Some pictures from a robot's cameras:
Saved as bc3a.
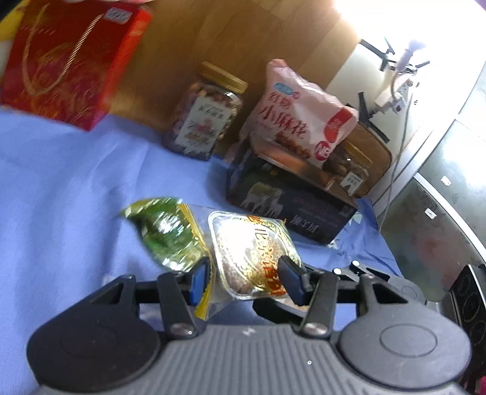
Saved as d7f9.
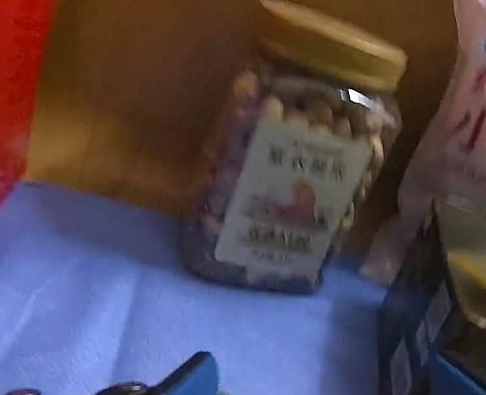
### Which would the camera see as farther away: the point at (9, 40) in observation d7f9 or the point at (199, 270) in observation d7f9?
point at (199, 270) in observation d7f9

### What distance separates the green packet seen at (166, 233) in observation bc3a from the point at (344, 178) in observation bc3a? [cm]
42.1

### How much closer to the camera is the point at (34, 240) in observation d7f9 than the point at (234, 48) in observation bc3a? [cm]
8.3

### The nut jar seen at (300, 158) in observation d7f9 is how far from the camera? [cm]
24.3

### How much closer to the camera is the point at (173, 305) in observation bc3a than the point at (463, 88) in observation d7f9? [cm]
20.8

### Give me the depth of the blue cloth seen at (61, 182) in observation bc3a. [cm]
16.3

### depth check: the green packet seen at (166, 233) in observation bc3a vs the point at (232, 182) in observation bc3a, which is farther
point at (232, 182) in observation bc3a

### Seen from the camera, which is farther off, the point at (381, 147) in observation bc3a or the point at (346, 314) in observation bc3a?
point at (381, 147) in observation bc3a

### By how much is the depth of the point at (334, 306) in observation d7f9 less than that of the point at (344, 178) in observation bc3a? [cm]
19.1

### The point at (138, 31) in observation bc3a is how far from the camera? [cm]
22.5

